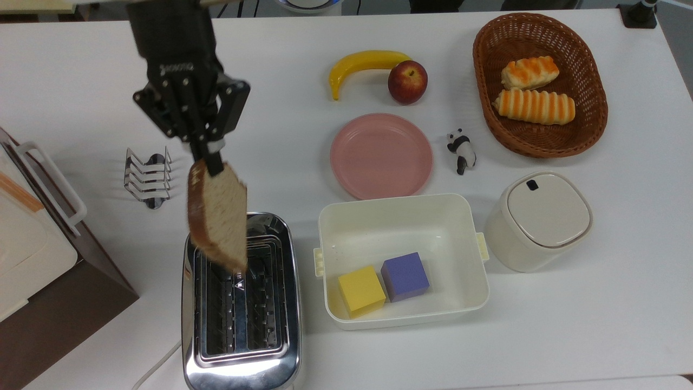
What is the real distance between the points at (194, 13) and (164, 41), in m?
0.04
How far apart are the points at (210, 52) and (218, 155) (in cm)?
10.6
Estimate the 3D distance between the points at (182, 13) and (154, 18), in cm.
2.5
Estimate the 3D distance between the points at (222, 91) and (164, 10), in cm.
8.5
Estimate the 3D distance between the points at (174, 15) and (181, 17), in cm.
0.6
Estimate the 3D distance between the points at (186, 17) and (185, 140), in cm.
12.3
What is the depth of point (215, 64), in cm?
46.8
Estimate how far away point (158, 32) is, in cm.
43.2
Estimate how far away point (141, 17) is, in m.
0.43
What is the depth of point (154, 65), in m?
0.48
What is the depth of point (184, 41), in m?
0.44
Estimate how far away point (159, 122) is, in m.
0.50
